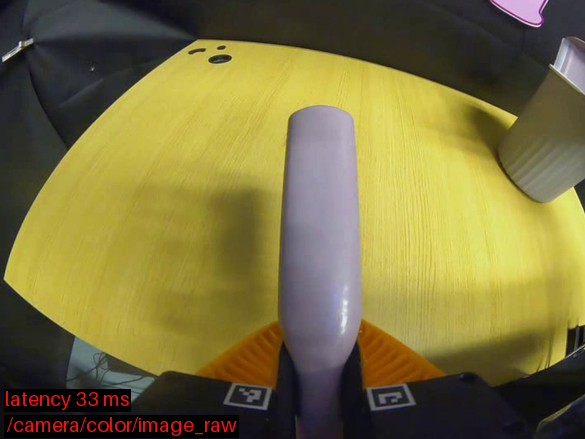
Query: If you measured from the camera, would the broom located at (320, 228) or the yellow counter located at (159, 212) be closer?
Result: the broom
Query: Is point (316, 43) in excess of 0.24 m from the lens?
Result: yes
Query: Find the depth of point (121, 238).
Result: 0.279 m
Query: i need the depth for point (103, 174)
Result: 0.321 m
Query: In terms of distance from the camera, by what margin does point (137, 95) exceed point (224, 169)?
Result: 0.076 m
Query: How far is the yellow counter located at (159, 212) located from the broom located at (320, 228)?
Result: 0.255 m
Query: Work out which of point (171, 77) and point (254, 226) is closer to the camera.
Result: point (254, 226)
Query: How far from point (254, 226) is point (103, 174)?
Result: 0.256 m
